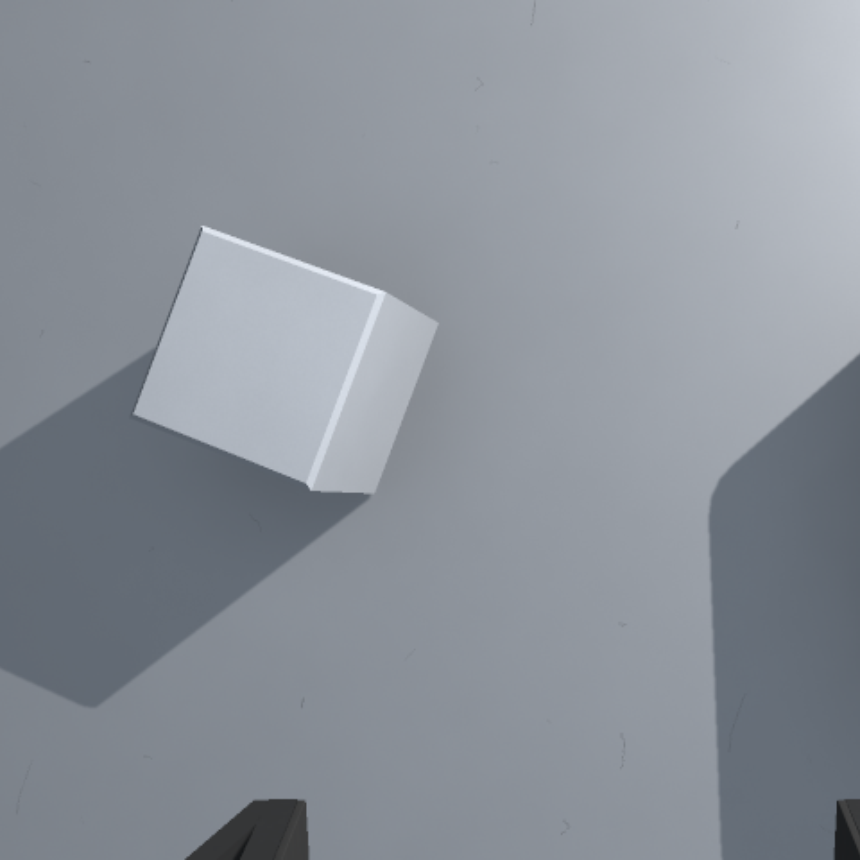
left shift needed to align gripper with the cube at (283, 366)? Yes.
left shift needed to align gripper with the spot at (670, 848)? No.
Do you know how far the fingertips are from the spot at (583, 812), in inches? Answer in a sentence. The spot at (583, 812) sits 8.6 inches from the gripper's fingertips.
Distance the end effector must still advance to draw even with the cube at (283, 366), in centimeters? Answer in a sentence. The cube at (283, 366) lies ahead of the gripper tips, along the gripper axis, by 18.5 centimeters.
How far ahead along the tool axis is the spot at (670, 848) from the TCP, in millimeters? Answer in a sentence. In the pointing direction, the distance still to close between the jaws and the spot at (670, 848) is 183 millimeters.
